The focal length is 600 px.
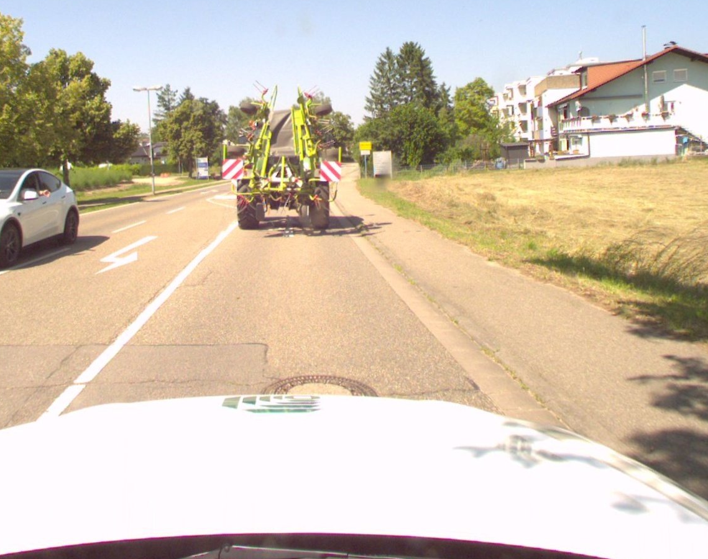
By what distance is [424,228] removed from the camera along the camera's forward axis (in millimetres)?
14107

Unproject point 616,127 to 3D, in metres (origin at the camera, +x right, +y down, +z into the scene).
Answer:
(19.89, -11.81, 48.87)

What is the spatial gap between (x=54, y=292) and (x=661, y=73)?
55972 millimetres

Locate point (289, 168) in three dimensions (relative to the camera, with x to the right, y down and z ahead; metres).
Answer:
(-1.65, -2.71, 14.68)

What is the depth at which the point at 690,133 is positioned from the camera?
48799 mm

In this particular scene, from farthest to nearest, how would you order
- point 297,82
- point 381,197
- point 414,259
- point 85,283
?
point 381,197 → point 297,82 → point 414,259 → point 85,283

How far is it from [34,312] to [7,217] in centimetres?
426

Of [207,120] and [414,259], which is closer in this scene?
[414,259]

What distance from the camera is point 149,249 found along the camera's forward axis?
11291 mm

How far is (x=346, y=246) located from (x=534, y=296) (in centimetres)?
529

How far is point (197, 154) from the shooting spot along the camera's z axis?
67.4 metres

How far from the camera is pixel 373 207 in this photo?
21452mm

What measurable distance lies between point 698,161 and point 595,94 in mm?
10354

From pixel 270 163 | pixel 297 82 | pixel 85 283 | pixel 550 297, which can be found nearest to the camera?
pixel 550 297

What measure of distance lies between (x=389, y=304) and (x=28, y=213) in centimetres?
677

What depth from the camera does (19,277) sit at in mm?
8379

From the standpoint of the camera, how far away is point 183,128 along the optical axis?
6830 centimetres

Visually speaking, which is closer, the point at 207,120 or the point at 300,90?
the point at 300,90

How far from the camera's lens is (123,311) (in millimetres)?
6416

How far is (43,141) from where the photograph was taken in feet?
75.2

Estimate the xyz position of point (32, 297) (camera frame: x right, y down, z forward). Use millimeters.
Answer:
(-3951, 254, 7038)

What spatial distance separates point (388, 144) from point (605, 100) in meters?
18.4

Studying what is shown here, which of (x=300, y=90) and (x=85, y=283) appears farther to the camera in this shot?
(x=300, y=90)
